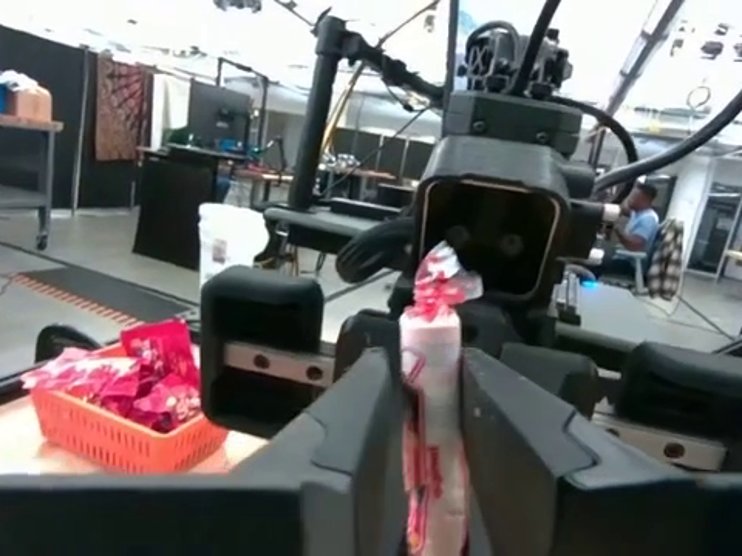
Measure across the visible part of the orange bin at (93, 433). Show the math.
Physical size ≈ 14.4 cm
Edges: (38, 423), (214, 452)
Apparent size = √((214 - 38)² + (452 - 423)²) = 178 px
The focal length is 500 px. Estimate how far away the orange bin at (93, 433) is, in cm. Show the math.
Depth = focal length · physical size / apparent size = 500 · 14.4 / 178 = 40.4 cm
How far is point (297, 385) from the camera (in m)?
0.18
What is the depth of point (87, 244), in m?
4.43
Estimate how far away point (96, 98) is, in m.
4.92
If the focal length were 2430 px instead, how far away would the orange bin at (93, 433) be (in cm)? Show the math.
Depth = focal length · physical size / apparent size = 2430 · 14.4 / 178 = 196.6 cm
